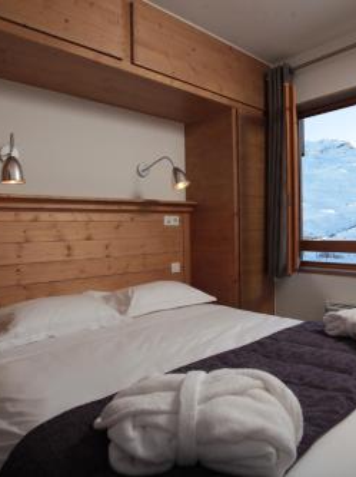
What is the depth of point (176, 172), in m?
2.583
